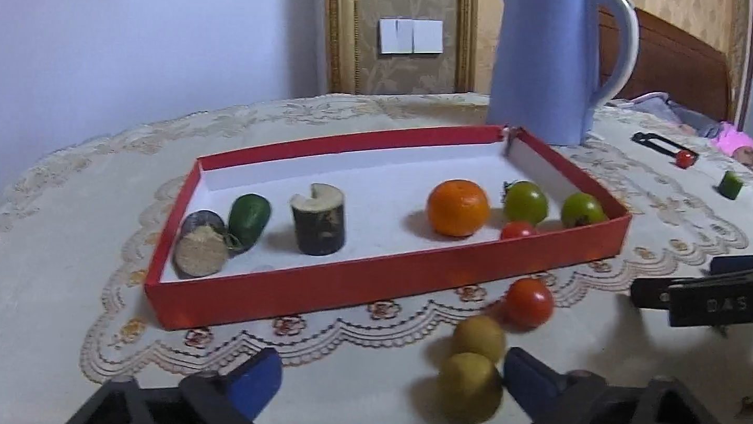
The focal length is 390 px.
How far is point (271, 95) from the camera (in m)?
0.869
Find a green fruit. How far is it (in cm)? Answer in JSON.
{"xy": [581, 209], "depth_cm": 25.0}
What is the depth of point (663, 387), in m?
0.077
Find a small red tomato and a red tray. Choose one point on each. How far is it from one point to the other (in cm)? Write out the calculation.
Small red tomato: pixel (529, 301), depth ≈ 19.0 cm
Red tray: pixel (433, 261), depth ≈ 20.3 cm
Gap across the image ≈ 5.2 cm
Depth gap = 20.3 - 19.0 = 1.3 cm
Straight-line distance = sqrt(gap across the image^2 + depth gap^2) = sqrt(5.2^2 + 1.3^2) = 5.4 cm
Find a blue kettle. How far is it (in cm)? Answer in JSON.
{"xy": [546, 68], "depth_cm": 41.0}
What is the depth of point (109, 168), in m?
0.399
